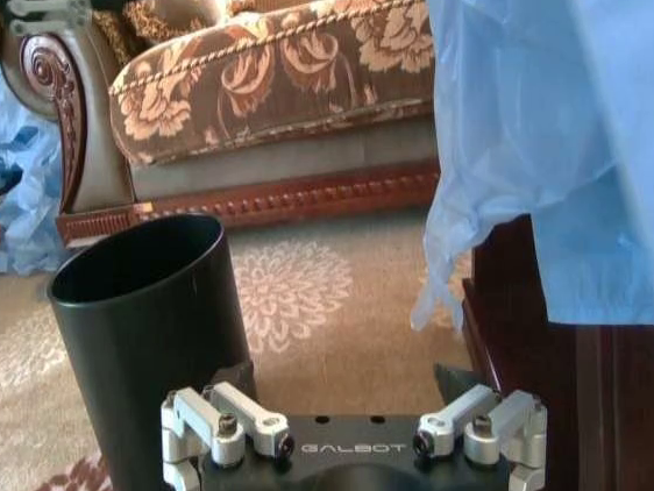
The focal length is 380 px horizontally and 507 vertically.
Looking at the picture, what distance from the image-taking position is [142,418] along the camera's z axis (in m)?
0.426

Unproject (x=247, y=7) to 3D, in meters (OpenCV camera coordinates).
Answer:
(-0.336, -0.748, 1.578)

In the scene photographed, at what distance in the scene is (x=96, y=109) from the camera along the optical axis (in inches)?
39.74

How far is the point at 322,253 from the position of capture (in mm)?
1052

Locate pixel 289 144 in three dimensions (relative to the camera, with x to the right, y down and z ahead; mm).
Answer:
(-99, -196, 982)

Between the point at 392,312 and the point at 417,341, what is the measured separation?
0.316ft

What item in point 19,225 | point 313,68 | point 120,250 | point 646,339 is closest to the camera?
point 646,339

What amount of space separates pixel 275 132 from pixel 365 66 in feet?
0.791

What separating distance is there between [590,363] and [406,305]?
52.0 centimetres

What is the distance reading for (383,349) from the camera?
0.700 meters

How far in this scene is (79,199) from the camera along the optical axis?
109.9 centimetres

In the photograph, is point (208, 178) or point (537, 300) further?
point (208, 178)

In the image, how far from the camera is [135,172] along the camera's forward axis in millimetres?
1061

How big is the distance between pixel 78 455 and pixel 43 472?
0.163ft

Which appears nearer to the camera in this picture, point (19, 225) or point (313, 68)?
point (313, 68)

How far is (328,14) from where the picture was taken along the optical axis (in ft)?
2.799

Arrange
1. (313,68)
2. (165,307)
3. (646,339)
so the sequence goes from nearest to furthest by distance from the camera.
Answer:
(646,339), (165,307), (313,68)

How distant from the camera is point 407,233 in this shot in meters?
1.056

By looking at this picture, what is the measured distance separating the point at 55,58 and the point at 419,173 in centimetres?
98.0

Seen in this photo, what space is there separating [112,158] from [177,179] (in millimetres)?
187

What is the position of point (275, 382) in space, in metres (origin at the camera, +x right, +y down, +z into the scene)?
(-0.094, 0.185, 0.680)

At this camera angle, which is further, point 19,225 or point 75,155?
point 19,225

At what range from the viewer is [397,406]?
0.585 meters
